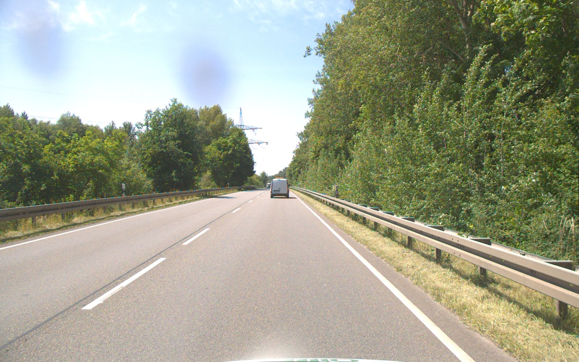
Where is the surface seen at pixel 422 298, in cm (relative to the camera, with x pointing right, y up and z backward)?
(171, -153, -646)

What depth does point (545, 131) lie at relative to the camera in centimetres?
1259

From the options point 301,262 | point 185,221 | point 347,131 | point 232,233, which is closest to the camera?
point 301,262

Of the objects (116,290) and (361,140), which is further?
(361,140)

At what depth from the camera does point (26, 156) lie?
2229cm

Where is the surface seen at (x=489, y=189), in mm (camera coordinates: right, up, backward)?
(5237, -283, -13047)

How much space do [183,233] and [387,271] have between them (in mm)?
7326

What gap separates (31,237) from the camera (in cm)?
1277

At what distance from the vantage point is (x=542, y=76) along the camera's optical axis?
47.3ft

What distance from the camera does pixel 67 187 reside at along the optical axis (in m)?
23.3

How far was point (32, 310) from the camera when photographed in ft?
18.7

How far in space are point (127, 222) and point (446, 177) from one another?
36.5 feet

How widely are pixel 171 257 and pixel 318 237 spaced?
4855 mm

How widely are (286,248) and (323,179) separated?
122ft

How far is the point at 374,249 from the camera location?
10886mm

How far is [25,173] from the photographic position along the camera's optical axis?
73.3 feet

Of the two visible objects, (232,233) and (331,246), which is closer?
(331,246)

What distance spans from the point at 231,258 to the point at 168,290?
2.95 meters

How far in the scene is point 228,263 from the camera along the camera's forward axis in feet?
29.7

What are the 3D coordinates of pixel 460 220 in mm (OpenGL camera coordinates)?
(4349, -1066, -12754)

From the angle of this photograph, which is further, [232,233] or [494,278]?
[232,233]

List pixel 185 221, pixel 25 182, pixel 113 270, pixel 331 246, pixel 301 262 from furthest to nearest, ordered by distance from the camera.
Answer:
1. pixel 25 182
2. pixel 185 221
3. pixel 331 246
4. pixel 301 262
5. pixel 113 270

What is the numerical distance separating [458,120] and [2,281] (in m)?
12.2
